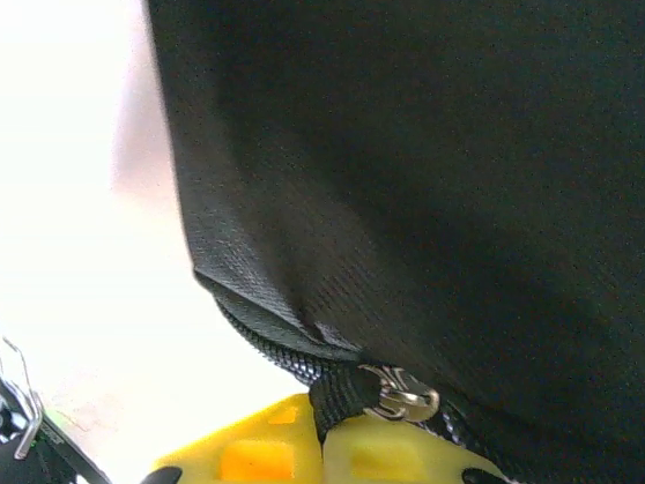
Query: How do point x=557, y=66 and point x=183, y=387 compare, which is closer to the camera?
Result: Point x=557, y=66.
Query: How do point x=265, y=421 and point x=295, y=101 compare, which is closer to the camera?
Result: Point x=265, y=421.
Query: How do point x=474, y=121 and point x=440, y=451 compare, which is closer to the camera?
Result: Point x=440, y=451.
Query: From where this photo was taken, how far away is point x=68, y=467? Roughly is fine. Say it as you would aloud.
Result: Thirty-six centimetres.
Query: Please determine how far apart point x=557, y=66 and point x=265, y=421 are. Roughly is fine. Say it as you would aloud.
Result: Twelve centimetres.
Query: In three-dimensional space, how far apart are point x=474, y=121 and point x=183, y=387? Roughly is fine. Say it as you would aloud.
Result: Twenty-one centimetres.
